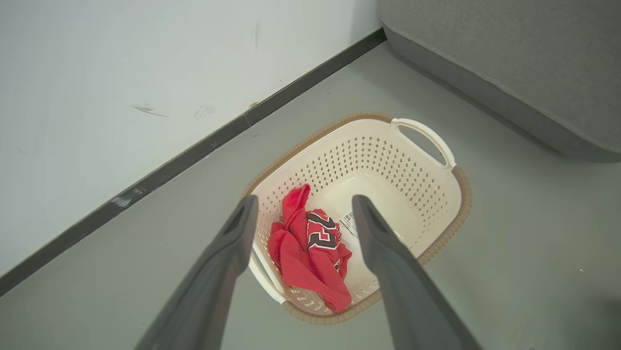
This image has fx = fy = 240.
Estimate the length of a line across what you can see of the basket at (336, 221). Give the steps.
Physical size ≈ 29.9 cm
Endpoints: (260, 283), (441, 139)
Apparent size = sqrt((441 - 260)^2 + (283 - 139)^2) = 231 px
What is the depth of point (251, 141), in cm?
61.5
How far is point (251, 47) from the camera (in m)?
0.494
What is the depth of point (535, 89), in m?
0.370
